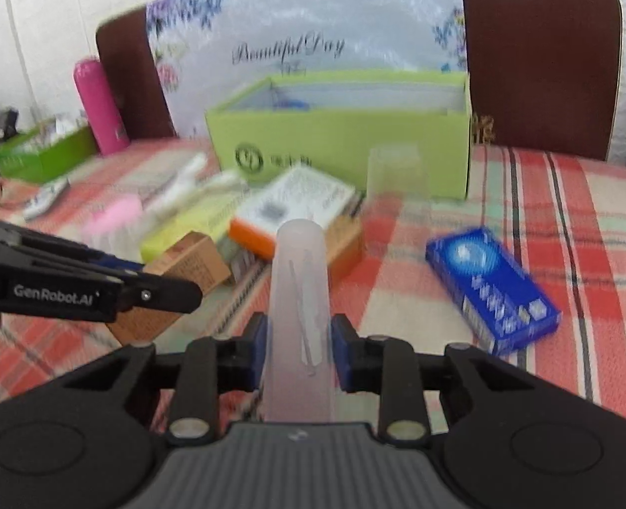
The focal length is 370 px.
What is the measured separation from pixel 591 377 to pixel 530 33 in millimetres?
378

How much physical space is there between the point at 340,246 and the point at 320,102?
0.293m

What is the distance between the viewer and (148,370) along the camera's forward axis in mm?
79

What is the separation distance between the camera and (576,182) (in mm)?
329

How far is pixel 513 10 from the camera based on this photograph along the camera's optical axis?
31.8 centimetres

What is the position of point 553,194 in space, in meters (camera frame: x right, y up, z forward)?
(0.251, 0.057, 0.323)

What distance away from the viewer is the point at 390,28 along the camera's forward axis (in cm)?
39.0

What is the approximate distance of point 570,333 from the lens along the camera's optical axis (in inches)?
8.27

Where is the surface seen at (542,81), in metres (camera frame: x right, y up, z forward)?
(0.287, 0.206, 0.356)

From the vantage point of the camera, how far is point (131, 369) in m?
0.074

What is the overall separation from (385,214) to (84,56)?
73.9 centimetres

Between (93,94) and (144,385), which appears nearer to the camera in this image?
(144,385)

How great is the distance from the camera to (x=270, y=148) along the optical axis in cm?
37.8

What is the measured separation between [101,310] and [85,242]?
23.9 cm

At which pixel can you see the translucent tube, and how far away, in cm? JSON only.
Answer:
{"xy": [299, 313], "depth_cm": 13.9}

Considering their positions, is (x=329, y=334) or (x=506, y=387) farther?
(x=329, y=334)

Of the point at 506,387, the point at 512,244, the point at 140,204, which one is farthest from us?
the point at 140,204

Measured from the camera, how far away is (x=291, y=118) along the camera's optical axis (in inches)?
13.57
